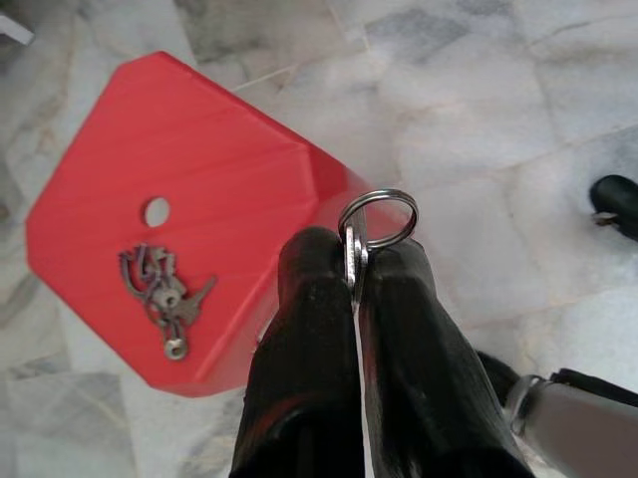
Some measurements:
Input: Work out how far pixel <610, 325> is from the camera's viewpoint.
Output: 66.4cm
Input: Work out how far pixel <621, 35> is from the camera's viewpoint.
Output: 70.6cm
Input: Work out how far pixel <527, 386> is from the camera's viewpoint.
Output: 51.3cm
